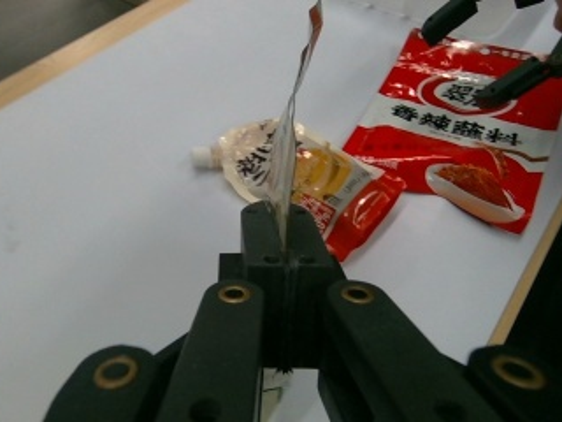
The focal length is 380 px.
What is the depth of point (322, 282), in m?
0.082
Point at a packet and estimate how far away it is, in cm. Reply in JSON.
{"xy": [464, 152], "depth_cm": 30.8}
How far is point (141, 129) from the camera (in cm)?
39.0
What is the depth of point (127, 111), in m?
0.408
